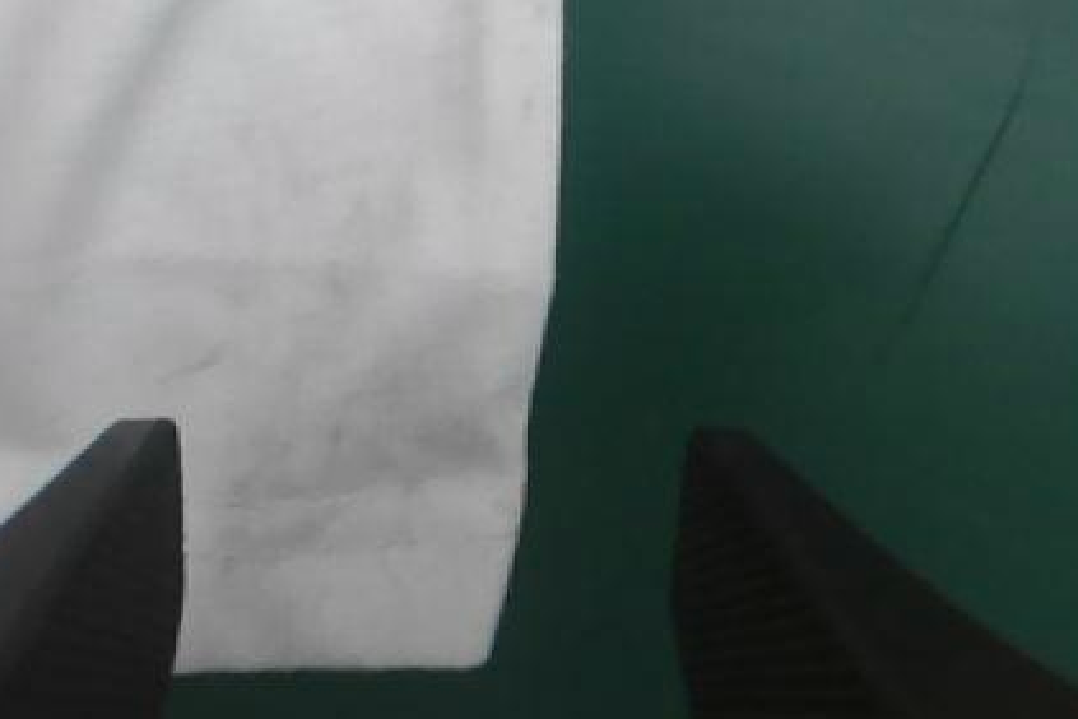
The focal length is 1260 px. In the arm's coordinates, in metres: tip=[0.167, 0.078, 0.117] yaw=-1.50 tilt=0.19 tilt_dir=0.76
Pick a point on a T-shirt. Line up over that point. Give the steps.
T-shirt: at (64, 90)
Spot straight below the gripper: (465, 363)
Offset right in the image ≈ -0.052 m
Offset up in the image ≈ 0.033 m
Image right, in the arm's axes = (cos(yaw), sin(yaw)) = (cos(-1.50), sin(-1.50)) = (0.071, -0.997)
Image up, in the arm's axes = (-sin(yaw), cos(yaw)) = (0.997, 0.071)
Move = offset right × image right + offset up × image up = -0.052 × (0.071, -0.997) + 0.033 × (0.997, 0.071) = (0.029, 0.054) m
Goal = tip + move = (0.167, 0.078) + (0.029, 0.054) = (0.196, 0.132) m
Length of the move = √(0.029² + 0.054²) = 0.061 m
Lined up before moving (within 0.02 m)? 0.061 ≥ 0.02, so no
